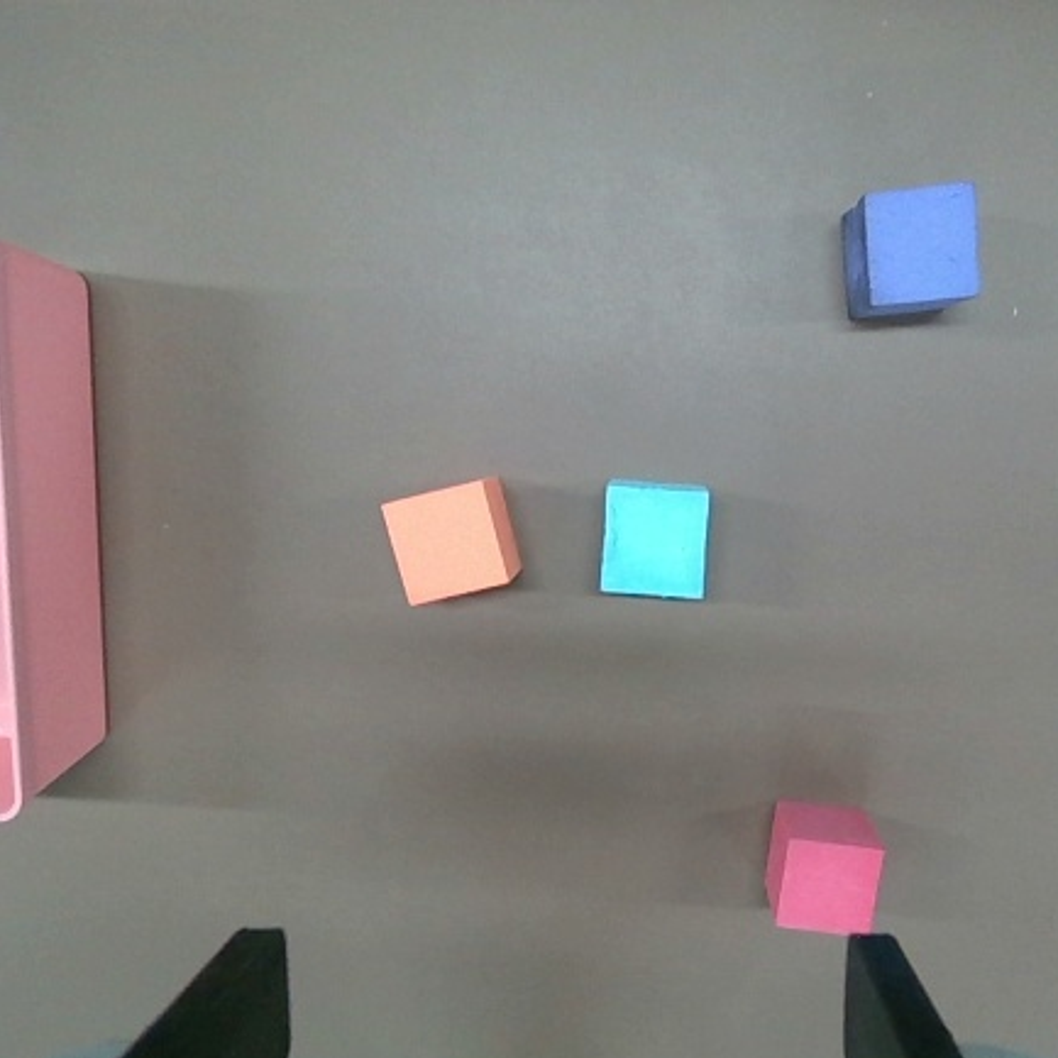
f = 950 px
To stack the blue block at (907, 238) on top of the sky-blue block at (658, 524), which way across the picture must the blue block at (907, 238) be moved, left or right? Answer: left
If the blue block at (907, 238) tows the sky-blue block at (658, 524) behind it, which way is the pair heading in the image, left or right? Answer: right
